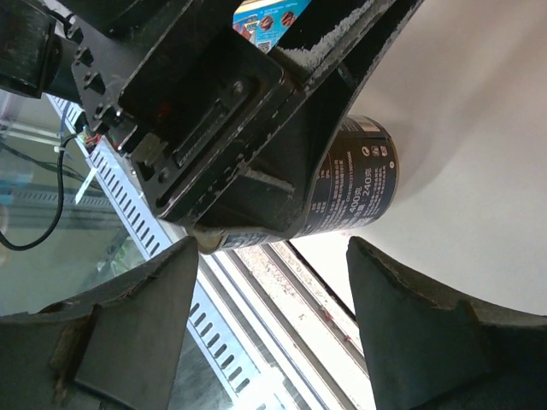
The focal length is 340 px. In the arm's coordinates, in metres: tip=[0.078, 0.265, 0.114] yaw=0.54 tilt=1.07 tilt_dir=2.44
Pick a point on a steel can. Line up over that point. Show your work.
Steel can: at (355, 184)
Spot straight below the gripper: (272, 242)
Error right in the picture: about 0.027 m
Error up in the picture: about 0.029 m
Picture right, in the arm's axes = (cos(yaw), sin(yaw)) = (cos(0.54), sin(0.54)) = (0.858, 0.514)
Picture up, in the arm's axes = (-sin(yaw), cos(yaw)) = (-0.514, 0.858)
Move = error right * picture right + error up * picture up = 0.027 * (0.858, 0.514) + 0.029 * (-0.514, 0.858) = (0.008, 0.039) m
Target = tip + move = (0.078, 0.265) + (0.008, 0.039) = (0.086, 0.304) m
Distance to move = sqrt(0.008^2 + 0.039^2) = 0.040 m
Lined up already (within 0.02 m)? 0.040 >= 0.02, so no
